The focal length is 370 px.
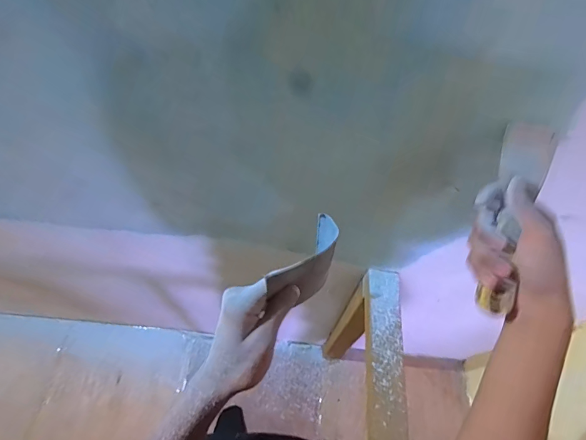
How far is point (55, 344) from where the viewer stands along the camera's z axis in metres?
1.583

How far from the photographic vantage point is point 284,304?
1.191ft

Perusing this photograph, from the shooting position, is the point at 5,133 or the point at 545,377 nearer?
the point at 545,377

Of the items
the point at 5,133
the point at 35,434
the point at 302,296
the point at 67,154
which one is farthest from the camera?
the point at 35,434

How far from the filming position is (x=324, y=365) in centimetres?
151.7

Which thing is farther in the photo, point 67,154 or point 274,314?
point 67,154

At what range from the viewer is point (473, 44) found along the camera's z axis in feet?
0.998

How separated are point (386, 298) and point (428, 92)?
1.567 ft

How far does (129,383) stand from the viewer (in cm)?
146.4

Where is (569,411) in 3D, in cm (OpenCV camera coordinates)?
(69.9, 48.3, 94.9)

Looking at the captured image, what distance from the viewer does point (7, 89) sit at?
2.858 feet

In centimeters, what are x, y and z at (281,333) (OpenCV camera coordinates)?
(-4.6, 45.1, 151.6)

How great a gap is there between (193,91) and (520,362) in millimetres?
419

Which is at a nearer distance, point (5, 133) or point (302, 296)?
point (302, 296)

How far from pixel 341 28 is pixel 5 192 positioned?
47.29 inches

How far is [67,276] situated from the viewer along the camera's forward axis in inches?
60.03

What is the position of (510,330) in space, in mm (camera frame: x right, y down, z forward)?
(214, 108, 369)

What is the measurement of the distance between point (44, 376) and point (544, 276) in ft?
6.028

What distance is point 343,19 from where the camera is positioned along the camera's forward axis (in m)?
0.302

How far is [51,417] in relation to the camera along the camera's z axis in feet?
4.659

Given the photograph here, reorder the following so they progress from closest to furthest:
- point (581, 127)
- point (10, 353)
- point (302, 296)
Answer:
point (302, 296) < point (581, 127) < point (10, 353)

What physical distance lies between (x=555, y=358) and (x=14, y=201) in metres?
1.379

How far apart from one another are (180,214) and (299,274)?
1.110 ft
